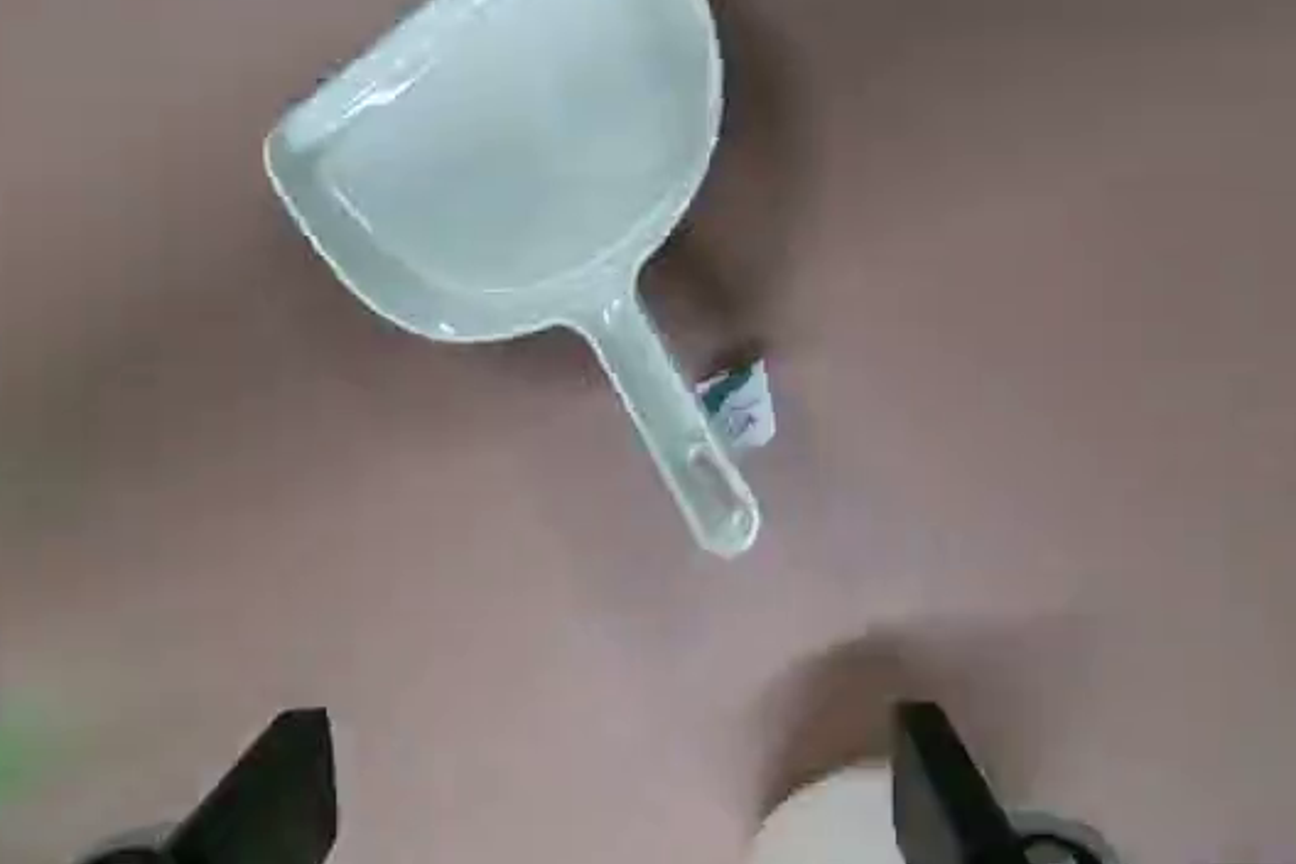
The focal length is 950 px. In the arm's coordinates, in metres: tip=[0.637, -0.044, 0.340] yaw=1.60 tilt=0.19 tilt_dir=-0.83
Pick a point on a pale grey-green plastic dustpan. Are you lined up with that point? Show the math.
Pale grey-green plastic dustpan: pixel (492, 170)
Going straight down, the gripper lands at: (755, 327)
Gap right in the image ≈ -0.133 m
Gap up in the image ≈ 0.077 m
Image right, in the arm's axes = (cos(yaw), sin(yaw)) = (cos(1.60), sin(1.60)) = (-0.029, 1.000)
Image up, in the arm's axes = (-sin(yaw), cos(yaw)) = (-1.000, -0.029)
Move = gap right × image right + gap up × image up = -0.133 × (-0.029, 1.000) + 0.077 × (-1.000, -0.029) = (-0.073, -0.135) m
Goal = tip + move = (0.637, -0.044) + (-0.073, -0.135) = (0.564, -0.179) m
Length of the move = √((-0.073)² + (-0.135)²) = 0.153 m
Lined up (within 0.02 m)? 0.153 ≥ 0.02, so no
